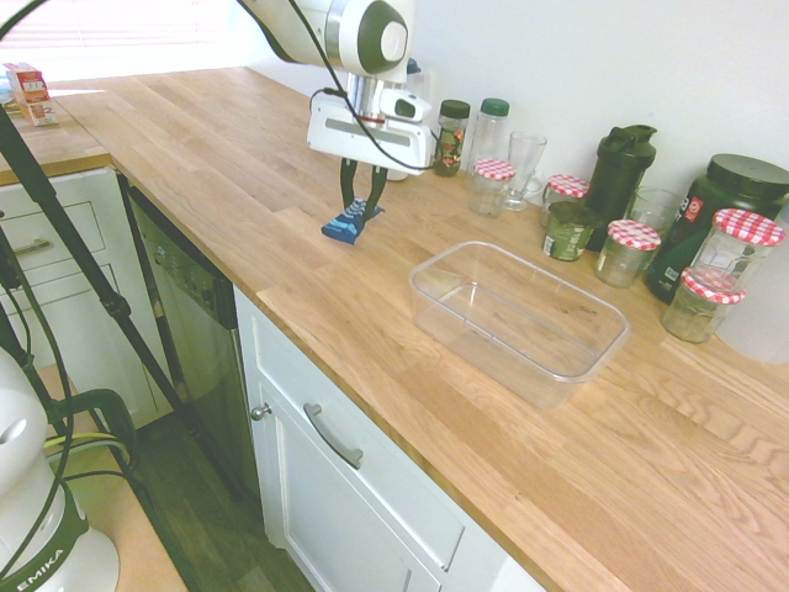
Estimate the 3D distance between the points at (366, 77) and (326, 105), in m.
0.091
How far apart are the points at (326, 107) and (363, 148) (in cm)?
8.3
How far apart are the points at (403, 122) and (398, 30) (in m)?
0.126
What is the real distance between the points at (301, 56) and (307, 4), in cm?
6.4
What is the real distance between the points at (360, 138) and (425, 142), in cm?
10.5
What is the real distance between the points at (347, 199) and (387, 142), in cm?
11.9
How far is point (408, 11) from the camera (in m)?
0.645
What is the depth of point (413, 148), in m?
0.721
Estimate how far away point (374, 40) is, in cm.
57.7
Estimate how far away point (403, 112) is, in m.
0.691
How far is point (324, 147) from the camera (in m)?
0.764
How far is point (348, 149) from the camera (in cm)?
75.3
